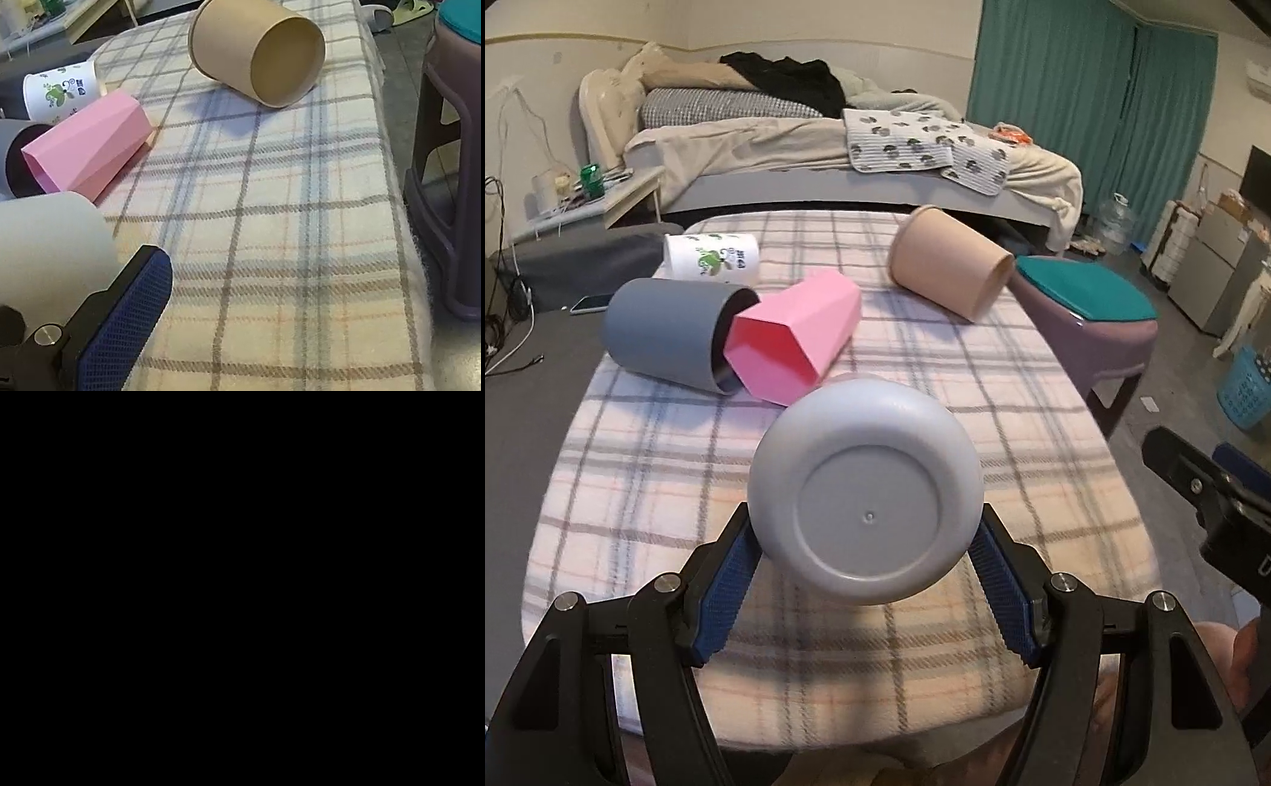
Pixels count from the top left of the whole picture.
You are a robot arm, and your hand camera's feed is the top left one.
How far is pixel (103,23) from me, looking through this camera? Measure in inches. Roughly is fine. 52 inches
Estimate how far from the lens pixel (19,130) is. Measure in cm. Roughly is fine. 29 centimeters
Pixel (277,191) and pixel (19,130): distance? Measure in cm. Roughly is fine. 21 centimeters
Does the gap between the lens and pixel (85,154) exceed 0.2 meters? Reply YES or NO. YES
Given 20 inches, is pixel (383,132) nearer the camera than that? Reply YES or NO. YES
